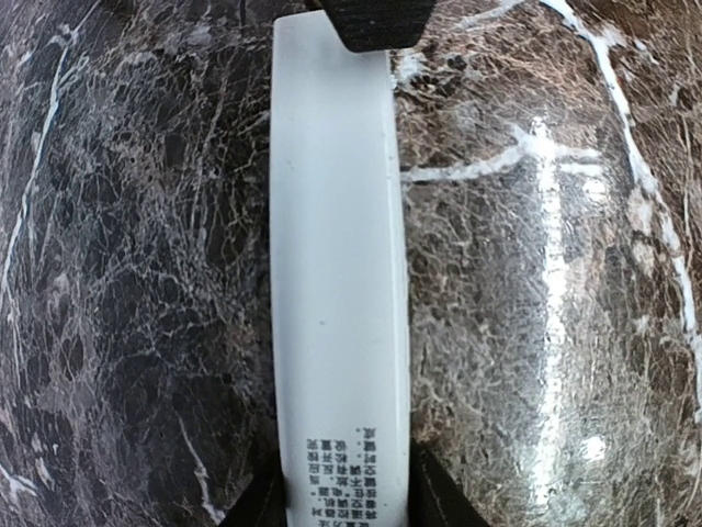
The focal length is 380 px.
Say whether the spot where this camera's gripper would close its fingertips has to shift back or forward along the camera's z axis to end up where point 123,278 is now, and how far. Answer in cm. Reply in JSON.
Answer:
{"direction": "forward", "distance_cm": 2.2}

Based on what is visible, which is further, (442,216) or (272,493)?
(442,216)

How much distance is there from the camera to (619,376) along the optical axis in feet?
0.28

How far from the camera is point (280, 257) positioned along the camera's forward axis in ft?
0.26

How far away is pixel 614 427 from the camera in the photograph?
0.09 metres

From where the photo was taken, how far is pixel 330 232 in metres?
0.08

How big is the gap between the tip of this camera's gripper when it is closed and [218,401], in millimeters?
44

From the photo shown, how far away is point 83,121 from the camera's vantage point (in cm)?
12.5

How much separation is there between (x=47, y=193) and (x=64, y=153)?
0.062ft

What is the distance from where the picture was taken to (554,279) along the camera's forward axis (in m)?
0.09

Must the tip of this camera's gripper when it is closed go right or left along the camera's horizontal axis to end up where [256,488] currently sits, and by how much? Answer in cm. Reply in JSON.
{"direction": "left", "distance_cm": 2.1}

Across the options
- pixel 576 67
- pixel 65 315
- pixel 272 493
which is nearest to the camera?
pixel 272 493

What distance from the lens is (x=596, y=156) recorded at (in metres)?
0.09

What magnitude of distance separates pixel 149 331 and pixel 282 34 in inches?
3.83

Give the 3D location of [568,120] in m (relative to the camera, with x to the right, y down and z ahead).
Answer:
(0.069, -0.044, 0.095)

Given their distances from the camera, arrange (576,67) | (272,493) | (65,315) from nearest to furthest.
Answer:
(272,493)
(576,67)
(65,315)

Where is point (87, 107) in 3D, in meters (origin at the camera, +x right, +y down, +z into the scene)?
(-0.108, -0.067, 0.125)

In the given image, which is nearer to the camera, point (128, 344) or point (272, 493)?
point (272, 493)

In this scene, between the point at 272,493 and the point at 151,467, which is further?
the point at 151,467

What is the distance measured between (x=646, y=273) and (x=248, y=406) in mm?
127

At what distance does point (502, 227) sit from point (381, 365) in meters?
0.05

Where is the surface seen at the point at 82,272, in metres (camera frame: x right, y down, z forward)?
(-0.097, 0.003, 0.118)

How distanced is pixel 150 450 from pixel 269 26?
0.15 metres

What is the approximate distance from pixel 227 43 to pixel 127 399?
0.429ft

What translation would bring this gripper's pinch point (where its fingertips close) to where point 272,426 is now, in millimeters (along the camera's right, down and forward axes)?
(-23, -7, 10)

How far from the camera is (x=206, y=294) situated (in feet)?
0.36

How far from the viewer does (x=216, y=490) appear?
0.10 m
